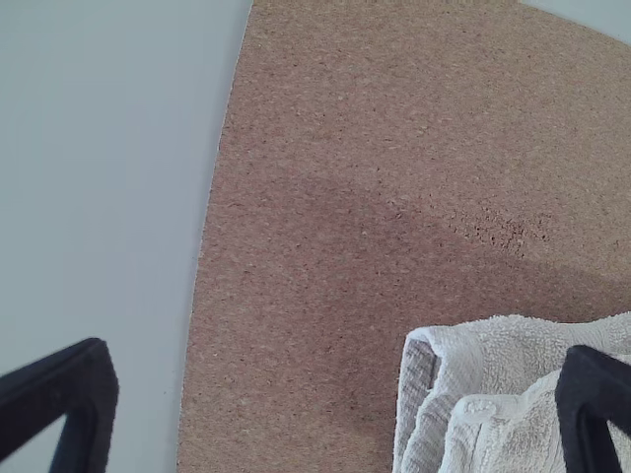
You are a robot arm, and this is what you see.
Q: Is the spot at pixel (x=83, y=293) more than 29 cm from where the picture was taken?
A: No
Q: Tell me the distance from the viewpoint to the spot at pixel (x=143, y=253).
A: 21.7 cm
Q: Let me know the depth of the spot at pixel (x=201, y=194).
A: 22.0 cm
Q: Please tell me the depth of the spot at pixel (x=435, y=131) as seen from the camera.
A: 22.8 cm
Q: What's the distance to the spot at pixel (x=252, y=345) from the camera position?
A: 21.9 cm
